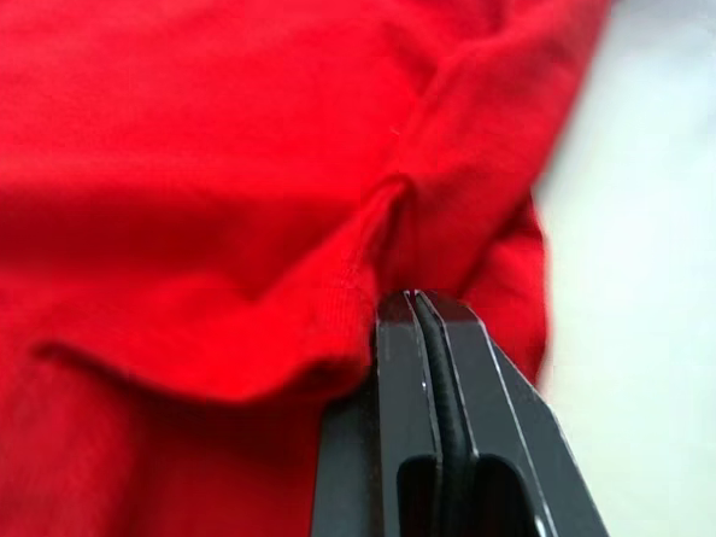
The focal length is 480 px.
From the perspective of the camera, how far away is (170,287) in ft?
0.319

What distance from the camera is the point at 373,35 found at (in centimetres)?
14.6

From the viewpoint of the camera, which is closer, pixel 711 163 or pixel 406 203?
pixel 406 203

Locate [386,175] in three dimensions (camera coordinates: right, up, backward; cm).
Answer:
(0.6, 2.0, -10.3)

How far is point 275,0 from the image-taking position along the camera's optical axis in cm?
15.8

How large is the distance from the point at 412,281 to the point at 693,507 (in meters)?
0.070

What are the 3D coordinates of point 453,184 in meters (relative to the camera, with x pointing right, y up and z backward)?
(0.021, 0.018, -0.104)

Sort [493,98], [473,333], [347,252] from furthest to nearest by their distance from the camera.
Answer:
[493,98], [347,252], [473,333]

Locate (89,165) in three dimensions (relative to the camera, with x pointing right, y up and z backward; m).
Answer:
(-0.064, 0.024, -0.113)

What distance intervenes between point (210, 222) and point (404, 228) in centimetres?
4.2

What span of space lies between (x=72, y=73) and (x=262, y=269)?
9.4 centimetres

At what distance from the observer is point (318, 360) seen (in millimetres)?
65

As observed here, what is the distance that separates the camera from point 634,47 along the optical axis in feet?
0.527

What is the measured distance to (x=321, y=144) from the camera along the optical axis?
122mm

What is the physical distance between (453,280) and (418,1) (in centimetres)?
10.9

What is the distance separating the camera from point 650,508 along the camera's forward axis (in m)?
0.091

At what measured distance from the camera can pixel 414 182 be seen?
10.0 centimetres

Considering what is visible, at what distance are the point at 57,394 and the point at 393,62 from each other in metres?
0.119

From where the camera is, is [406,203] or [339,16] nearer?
[406,203]

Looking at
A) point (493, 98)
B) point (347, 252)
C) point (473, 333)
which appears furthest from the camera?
point (493, 98)

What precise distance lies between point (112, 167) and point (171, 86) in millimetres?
37

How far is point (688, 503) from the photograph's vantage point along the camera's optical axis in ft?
0.301

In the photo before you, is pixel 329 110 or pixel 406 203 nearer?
pixel 406 203
